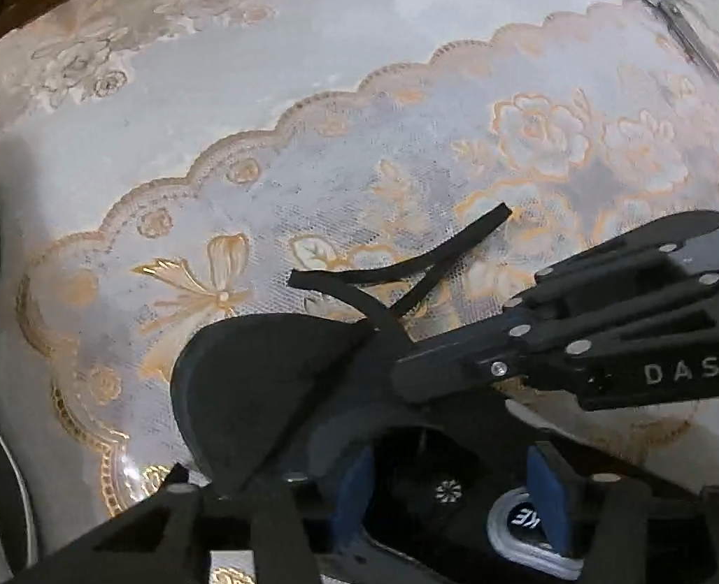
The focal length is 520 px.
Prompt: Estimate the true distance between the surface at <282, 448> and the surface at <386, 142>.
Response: 0.197 metres

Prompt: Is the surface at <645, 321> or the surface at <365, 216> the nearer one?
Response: the surface at <645, 321>

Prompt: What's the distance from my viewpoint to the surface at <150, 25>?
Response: 0.334 metres

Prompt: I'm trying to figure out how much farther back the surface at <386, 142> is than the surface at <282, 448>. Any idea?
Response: 0.129 metres

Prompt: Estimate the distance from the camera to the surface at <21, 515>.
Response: 0.190 metres

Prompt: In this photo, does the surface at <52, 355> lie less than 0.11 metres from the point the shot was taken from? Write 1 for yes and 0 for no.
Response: 0

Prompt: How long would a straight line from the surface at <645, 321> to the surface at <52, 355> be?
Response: 0.269 metres

